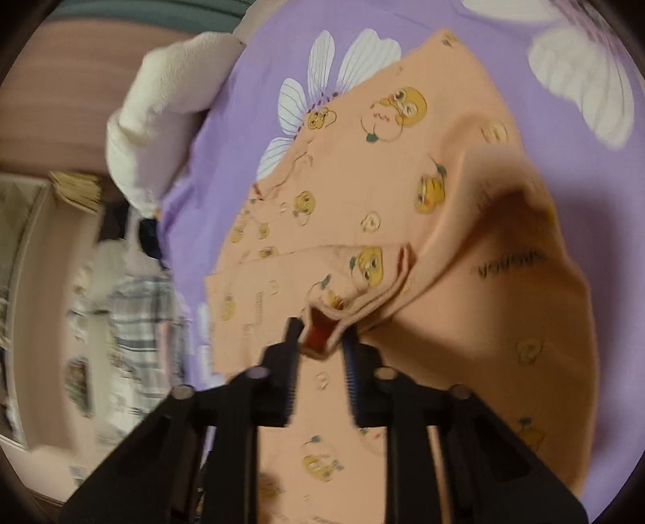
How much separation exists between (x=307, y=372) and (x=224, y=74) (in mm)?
405

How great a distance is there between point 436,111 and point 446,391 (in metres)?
0.136

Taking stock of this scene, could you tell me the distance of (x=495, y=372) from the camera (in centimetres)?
7.9

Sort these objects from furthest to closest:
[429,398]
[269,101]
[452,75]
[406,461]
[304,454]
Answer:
[269,101] > [304,454] > [452,75] > [429,398] > [406,461]

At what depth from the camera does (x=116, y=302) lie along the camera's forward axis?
77.7cm

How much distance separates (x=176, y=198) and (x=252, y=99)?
28.6 centimetres

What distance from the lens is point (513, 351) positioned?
7.6cm

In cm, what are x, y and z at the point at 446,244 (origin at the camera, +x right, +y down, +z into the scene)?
(5.4, -0.9, 10.1)

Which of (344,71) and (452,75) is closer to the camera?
(452,75)

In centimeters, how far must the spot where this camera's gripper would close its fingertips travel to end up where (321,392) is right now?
6.0

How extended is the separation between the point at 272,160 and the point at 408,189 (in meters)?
0.197

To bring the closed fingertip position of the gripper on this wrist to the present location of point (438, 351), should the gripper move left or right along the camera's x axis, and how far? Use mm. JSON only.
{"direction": "right", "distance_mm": 52}

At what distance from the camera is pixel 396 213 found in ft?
0.423

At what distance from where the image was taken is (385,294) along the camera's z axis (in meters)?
0.122

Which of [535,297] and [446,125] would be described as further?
[446,125]

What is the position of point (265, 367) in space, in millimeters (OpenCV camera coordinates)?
(-22, 38, 85)

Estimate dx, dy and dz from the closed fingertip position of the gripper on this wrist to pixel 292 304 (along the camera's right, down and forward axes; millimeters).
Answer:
(-25, -6, 58)

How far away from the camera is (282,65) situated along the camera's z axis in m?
0.234

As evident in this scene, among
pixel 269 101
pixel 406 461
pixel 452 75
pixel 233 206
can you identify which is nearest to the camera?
pixel 406 461

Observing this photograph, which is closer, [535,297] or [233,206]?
[535,297]

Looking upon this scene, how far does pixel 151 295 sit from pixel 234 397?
3.243ft

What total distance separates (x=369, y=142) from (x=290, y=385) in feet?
0.491

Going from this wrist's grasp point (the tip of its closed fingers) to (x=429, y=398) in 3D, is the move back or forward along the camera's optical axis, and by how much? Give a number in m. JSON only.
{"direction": "back", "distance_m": 0.060}

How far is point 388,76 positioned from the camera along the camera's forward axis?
13.9cm

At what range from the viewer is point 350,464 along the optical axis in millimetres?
125

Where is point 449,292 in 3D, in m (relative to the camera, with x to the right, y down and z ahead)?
(0.057, 0.013, 0.102)

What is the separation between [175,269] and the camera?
0.509 m
